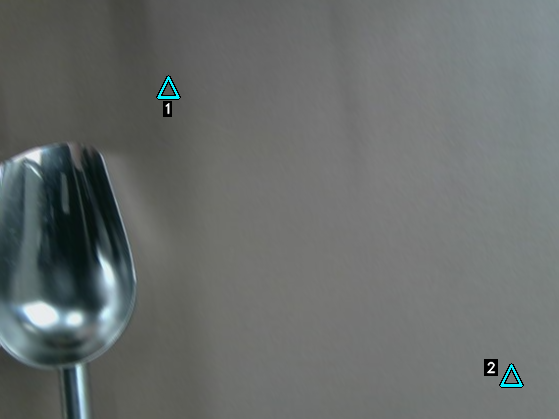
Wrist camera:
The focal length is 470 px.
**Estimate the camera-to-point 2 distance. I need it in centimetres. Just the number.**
34.7

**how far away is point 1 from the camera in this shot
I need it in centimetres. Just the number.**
32.8

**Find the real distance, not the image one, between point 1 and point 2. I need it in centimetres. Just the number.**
32.3

